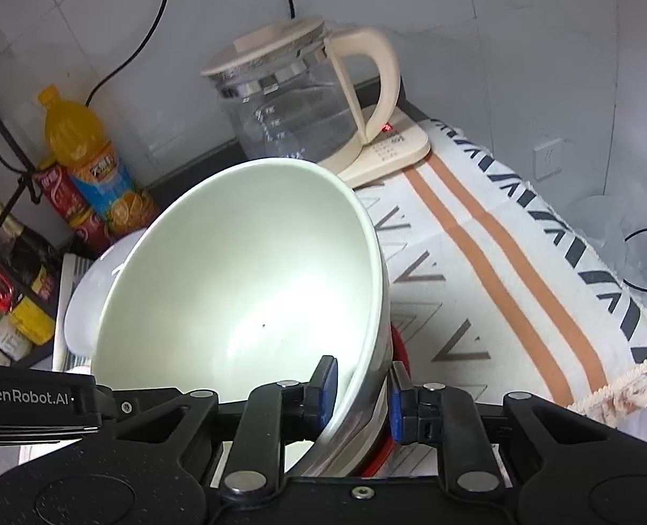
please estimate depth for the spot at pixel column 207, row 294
19.3 cm.

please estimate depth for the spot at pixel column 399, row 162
43.3 cm.

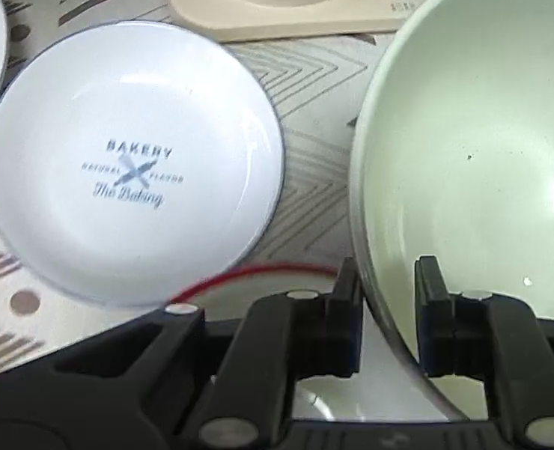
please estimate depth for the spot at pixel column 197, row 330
9.7 cm.

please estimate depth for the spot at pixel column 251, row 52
35.7 cm.

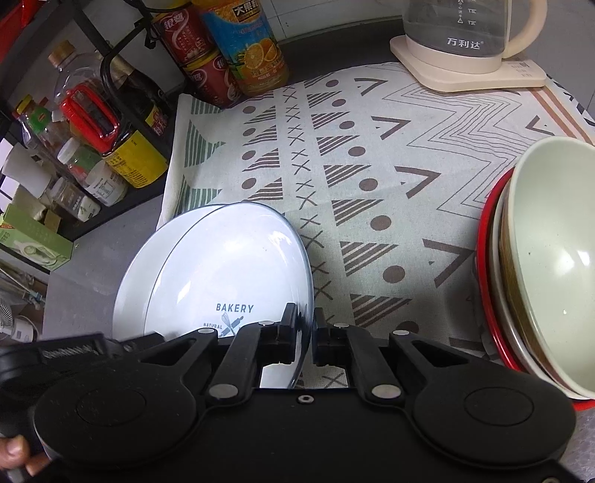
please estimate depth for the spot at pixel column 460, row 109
25.5 cm.

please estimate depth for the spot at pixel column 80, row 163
28.3 cm.

